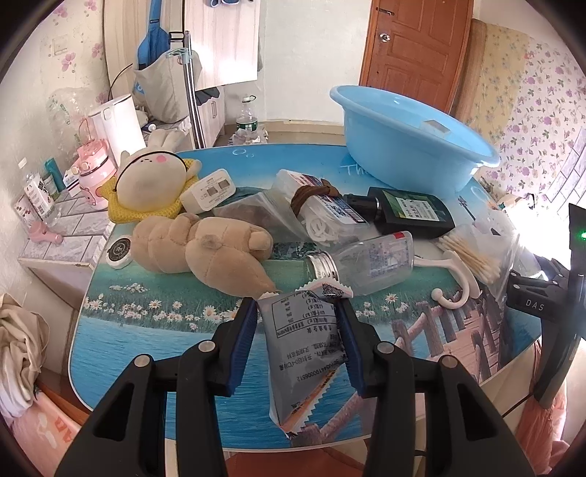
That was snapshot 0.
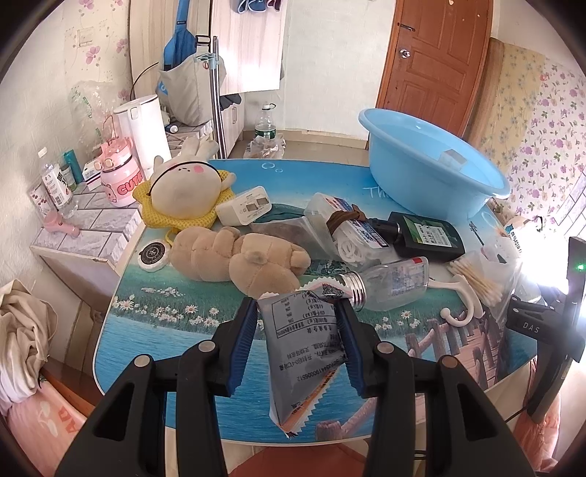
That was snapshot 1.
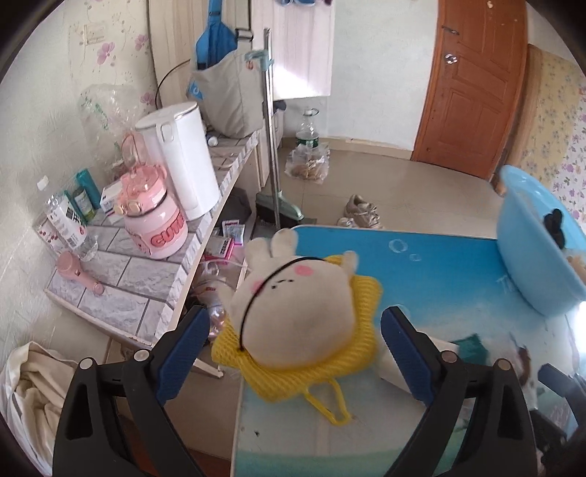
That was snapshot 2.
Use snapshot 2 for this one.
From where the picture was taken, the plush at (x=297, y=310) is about eleven centimetres away.
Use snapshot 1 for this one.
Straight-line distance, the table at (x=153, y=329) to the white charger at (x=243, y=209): thirteen centimetres.
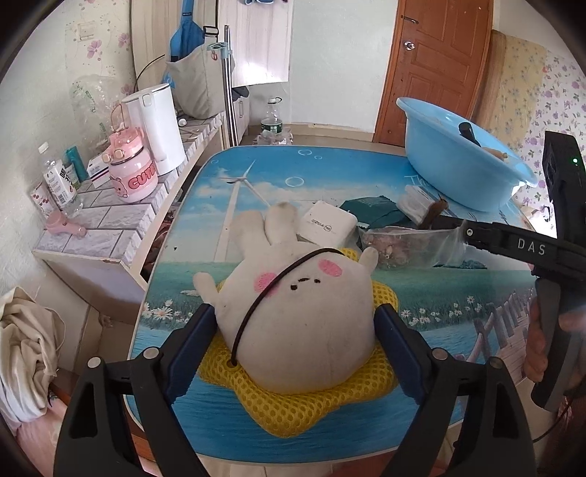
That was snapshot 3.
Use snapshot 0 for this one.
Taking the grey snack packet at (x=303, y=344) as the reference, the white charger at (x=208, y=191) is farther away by eight centimetres.
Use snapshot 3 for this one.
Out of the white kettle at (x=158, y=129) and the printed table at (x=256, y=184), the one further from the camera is the white kettle.
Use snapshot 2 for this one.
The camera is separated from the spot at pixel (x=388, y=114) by one hundred twenty-seven centimetres.
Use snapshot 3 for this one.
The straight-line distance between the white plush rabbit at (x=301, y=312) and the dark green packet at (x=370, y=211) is fifteen centimetres.
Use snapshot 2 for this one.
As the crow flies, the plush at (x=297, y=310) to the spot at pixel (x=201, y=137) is thirty-eight centimetres.
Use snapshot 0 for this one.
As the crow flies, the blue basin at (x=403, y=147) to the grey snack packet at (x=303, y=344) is twenty-one centimetres.
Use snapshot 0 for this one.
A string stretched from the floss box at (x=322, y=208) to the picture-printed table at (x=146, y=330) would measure sixteen centimetres.
